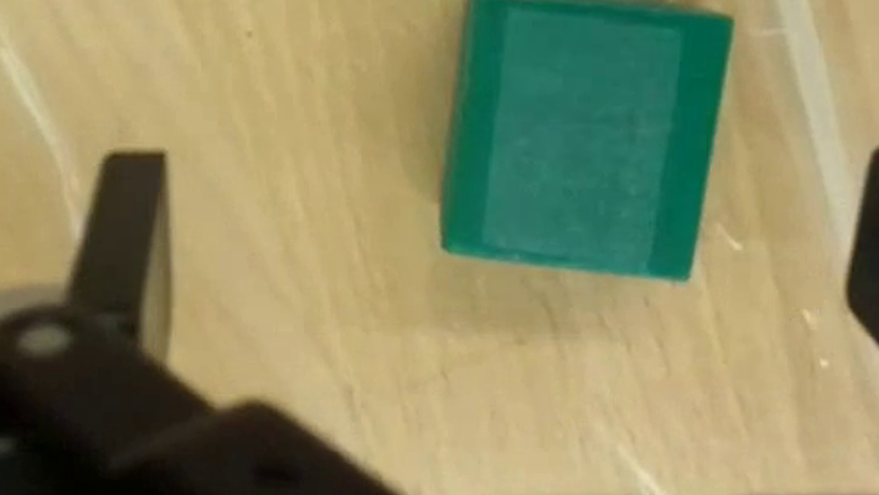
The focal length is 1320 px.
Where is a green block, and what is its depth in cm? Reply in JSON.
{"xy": [586, 71], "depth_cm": 19.6}
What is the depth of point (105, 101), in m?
0.230
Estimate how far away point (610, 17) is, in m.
0.195
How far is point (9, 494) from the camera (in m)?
0.113
